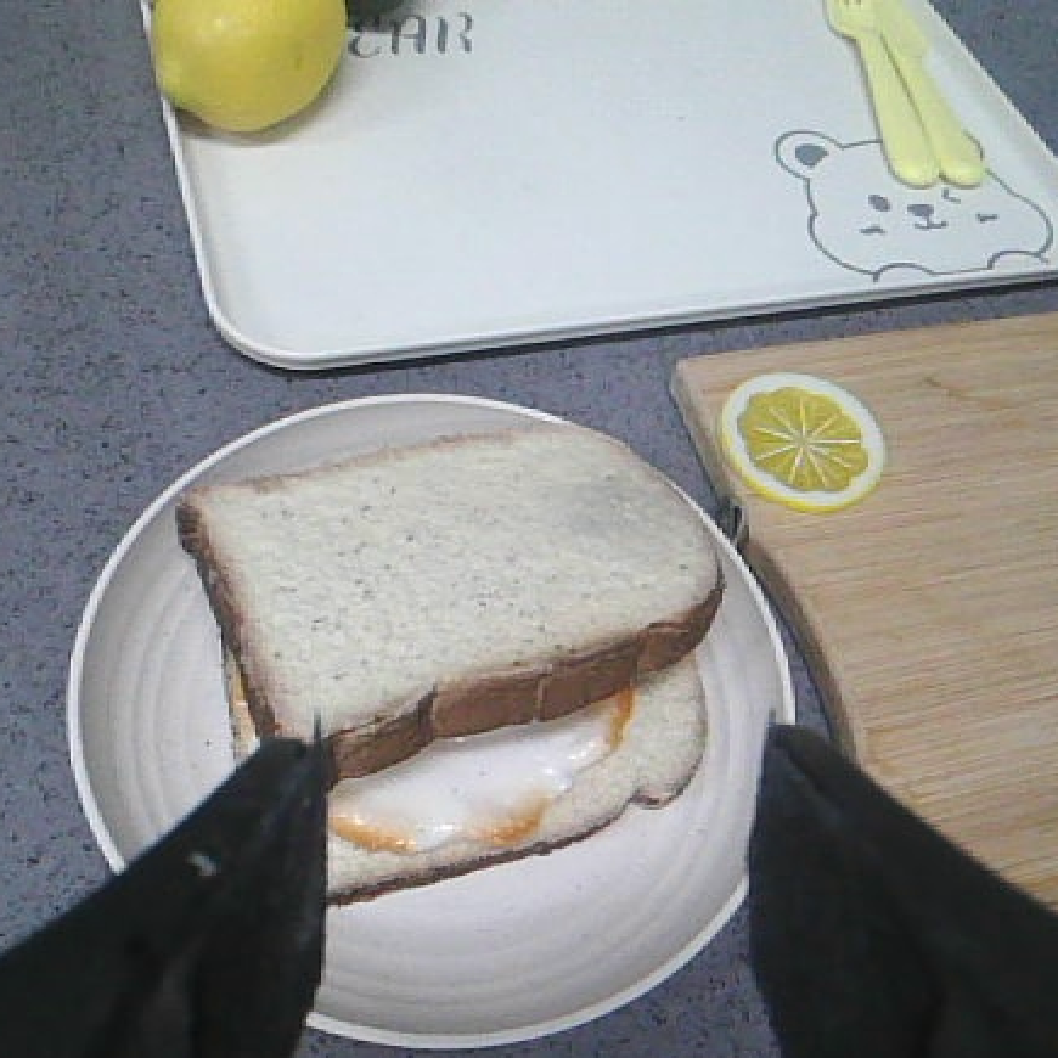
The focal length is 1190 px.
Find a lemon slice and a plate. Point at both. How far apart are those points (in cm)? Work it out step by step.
Lemon slice: pixel (801, 439), depth ≈ 41.0 cm
Plate: pixel (519, 949), depth ≈ 31.3 cm
Offset in the image plane ≈ 17.0 cm
Depth offset = 41.0 − 31.3 = 9.7 cm
Straight-line distance = √(offset in the image plane² + depth offset²) = √(17.0² + 9.7²) = 19.6 cm
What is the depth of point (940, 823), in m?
0.34
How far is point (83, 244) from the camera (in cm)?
43.8
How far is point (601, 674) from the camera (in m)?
0.31
